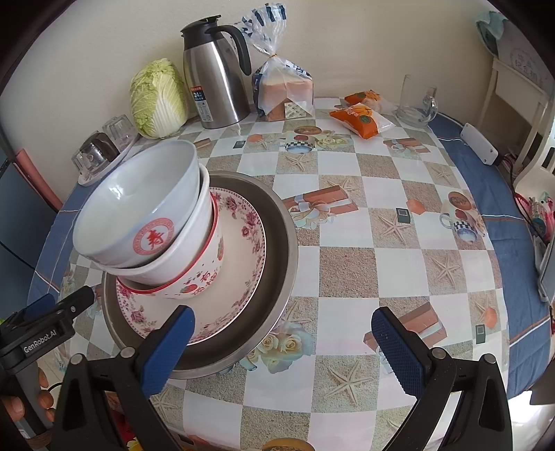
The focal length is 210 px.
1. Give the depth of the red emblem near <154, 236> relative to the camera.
I'd say 10.2 cm.
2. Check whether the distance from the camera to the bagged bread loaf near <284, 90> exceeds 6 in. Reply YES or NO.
YES.
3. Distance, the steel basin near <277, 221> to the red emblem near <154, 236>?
About 12.0 cm, straight-line.
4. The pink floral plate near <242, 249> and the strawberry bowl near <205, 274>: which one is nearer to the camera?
It looks like the strawberry bowl is nearer.
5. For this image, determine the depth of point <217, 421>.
The depth is 15.8 cm.
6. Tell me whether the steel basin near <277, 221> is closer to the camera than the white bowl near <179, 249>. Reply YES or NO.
NO.
